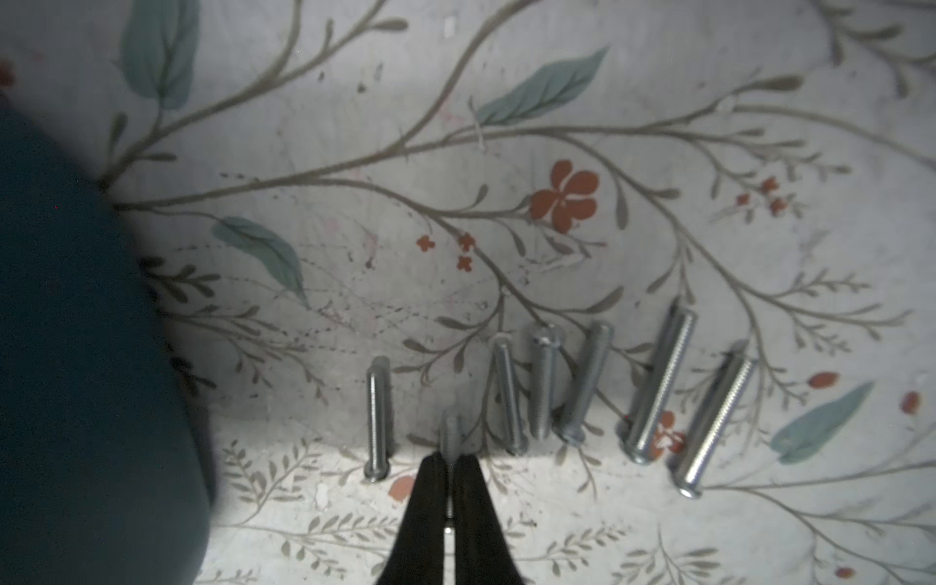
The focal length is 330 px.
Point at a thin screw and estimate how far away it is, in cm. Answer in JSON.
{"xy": [570, 431], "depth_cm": 9.3}
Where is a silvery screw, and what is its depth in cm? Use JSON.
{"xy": [547, 334], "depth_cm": 8.8}
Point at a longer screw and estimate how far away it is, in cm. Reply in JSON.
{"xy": [729, 386], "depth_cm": 9.5}
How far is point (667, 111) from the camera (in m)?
0.074
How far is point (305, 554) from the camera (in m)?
0.114
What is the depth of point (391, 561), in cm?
6.1
